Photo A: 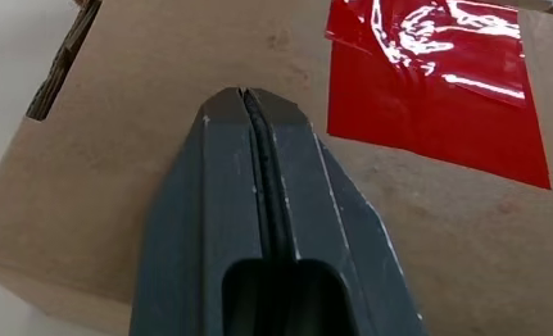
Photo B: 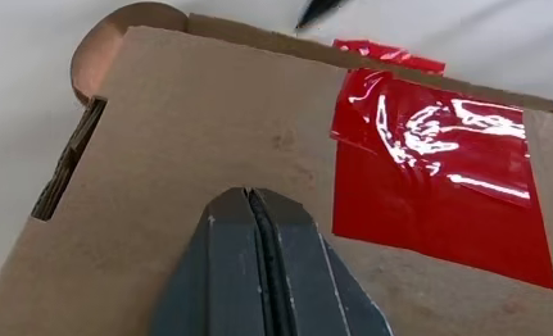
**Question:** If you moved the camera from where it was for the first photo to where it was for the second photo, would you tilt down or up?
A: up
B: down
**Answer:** A

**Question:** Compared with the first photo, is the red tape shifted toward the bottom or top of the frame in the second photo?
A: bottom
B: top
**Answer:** A

